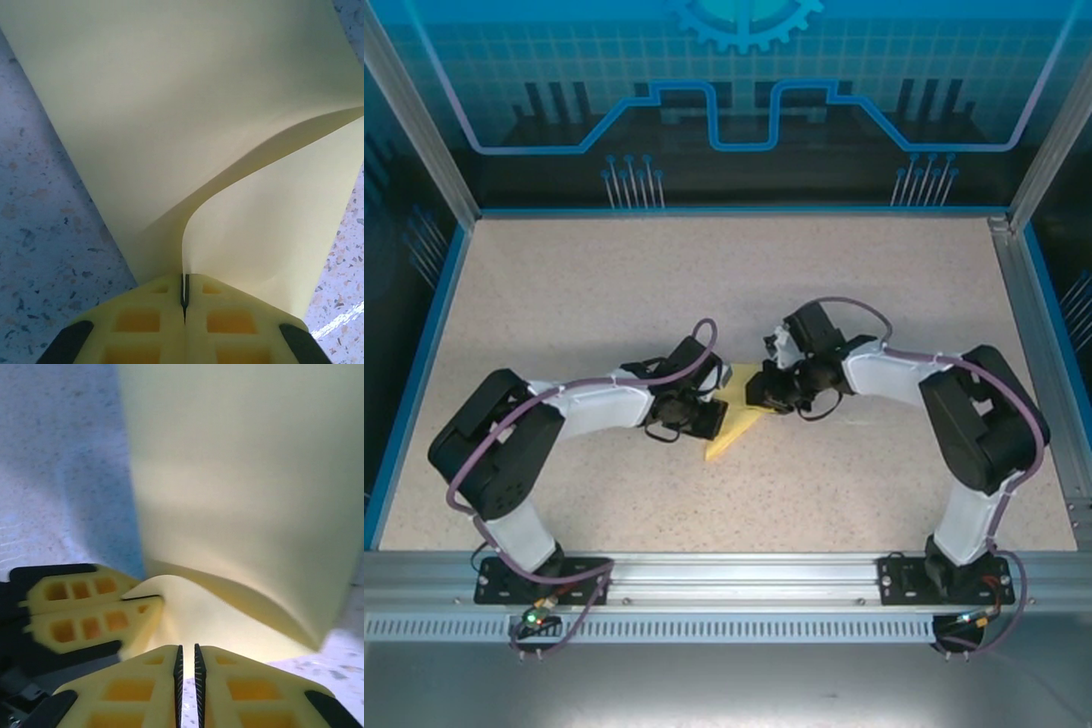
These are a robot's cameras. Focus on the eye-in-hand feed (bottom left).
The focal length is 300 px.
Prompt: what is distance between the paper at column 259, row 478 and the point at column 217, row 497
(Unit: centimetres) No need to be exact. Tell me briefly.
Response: Best guess: 2 cm.

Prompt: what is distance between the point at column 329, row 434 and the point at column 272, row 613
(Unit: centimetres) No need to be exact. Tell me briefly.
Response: Best guess: 6 cm.

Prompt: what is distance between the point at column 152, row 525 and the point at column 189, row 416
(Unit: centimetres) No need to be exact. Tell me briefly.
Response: Best guess: 6 cm.

